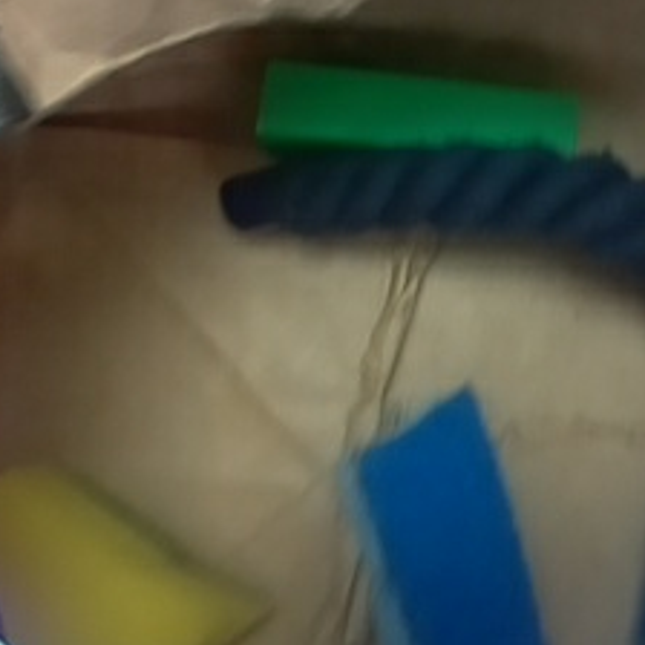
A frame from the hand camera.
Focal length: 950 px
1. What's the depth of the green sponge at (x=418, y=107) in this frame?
~18 cm
